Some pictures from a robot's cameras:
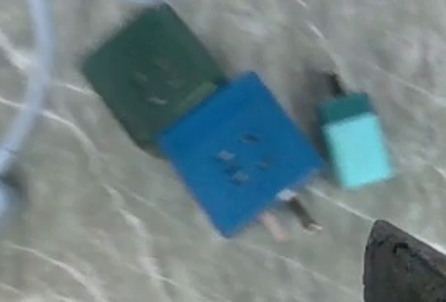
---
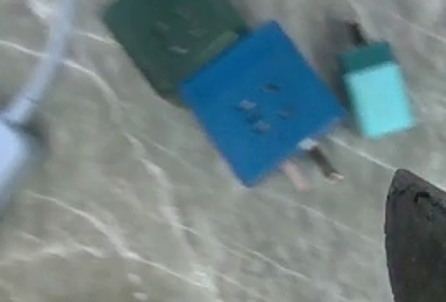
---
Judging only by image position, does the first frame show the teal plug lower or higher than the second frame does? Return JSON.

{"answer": "lower"}

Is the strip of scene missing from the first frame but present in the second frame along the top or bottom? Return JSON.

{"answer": "bottom"}

